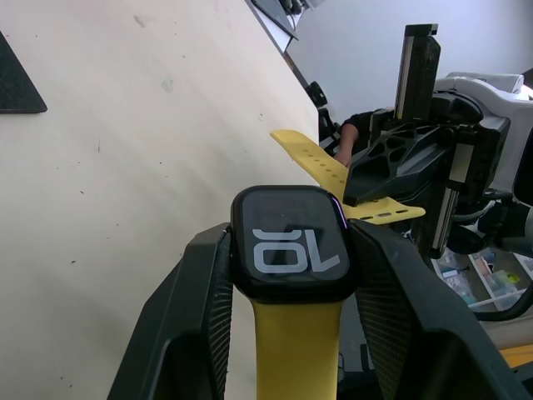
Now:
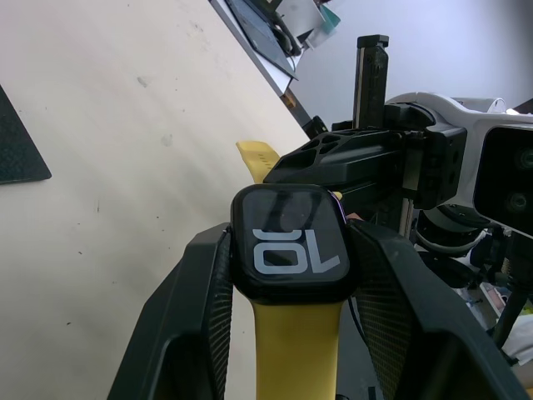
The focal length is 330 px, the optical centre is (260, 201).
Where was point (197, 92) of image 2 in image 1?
[209, 60]
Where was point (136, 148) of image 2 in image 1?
[157, 123]
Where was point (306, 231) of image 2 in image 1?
moved
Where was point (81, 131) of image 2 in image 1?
[106, 106]
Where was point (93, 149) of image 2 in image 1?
[119, 126]
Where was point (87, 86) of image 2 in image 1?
[107, 56]
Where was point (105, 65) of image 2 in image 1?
[121, 32]
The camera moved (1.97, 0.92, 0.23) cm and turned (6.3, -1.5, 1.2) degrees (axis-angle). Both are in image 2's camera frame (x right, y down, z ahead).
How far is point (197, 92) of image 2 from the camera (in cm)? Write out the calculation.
Match in image 1: (209, 60)
Lens distortion: small
Without the rotation = (209, 60) rotated by (-6.3, 1.5, -1.2) degrees = (217, 103)
Shift in x = 217 - 197 = 20 px
Pixels from centre = 217 - 260 = -43 px
Depth = (focal length × move right - pixels from centre × move ahead) / shift = (330 × 1.97 - (-43) × 0.23) / 20 = (650.1 - (-9.89)) / 20 = 659.99 / 20 = 33.0 cm
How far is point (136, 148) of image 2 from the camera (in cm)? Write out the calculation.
Match in image 1: (157, 123)
Lens distortion: small
Without the rotation = (157, 123) rotated by (-6.3, 1.5, -1.2) degrees = (167, 163)
Shift in x = 167 - 136 = 31 px
Pixels from centre = 167 - 260 = -93 px
Depth = (focal length × move right - pixels from centre × move ahead) / shift = (330 × 1.97 - (-93) × 0.23) / 31 = (650.1 - (-21.39)) / 31 = 671.49 / 31 = 21.7 cm
